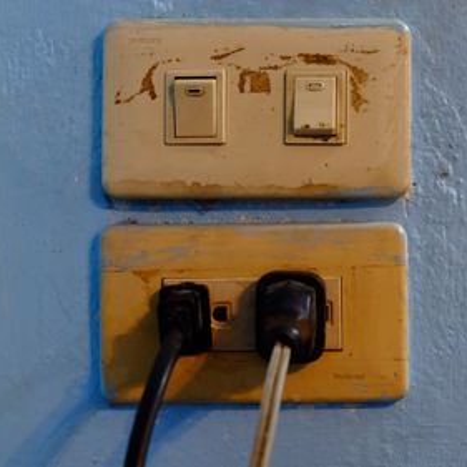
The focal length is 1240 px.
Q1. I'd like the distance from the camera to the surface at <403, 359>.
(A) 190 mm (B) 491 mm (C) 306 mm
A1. (B) 491 mm

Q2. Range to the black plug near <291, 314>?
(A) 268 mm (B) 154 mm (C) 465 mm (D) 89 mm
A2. (C) 465 mm

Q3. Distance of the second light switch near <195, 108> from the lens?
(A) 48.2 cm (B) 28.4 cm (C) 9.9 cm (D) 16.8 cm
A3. (A) 48.2 cm

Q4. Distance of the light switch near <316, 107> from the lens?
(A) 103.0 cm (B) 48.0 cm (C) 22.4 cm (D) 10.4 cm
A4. (B) 48.0 cm

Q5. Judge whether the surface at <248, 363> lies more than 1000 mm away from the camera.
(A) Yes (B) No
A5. (B) No

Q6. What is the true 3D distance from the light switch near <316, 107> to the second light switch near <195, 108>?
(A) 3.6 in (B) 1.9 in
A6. (B) 1.9 in

